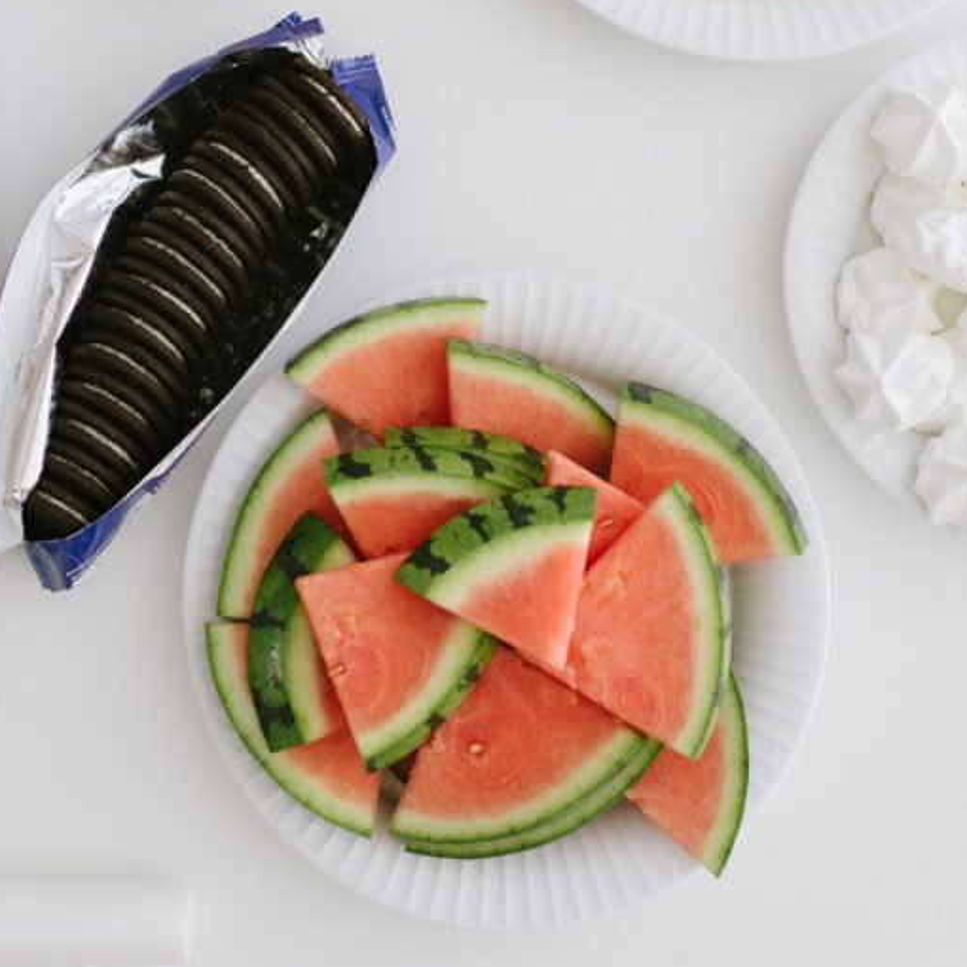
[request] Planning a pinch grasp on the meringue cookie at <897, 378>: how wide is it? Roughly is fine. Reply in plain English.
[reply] 4 centimetres
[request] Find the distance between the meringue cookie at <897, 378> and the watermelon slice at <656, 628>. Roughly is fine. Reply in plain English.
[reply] Close to 13 centimetres.
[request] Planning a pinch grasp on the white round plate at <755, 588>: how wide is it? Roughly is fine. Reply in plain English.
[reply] About 23 centimetres, judging by the image.
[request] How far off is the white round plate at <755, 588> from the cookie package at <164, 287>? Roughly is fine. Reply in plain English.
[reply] That's roughly 24 centimetres.
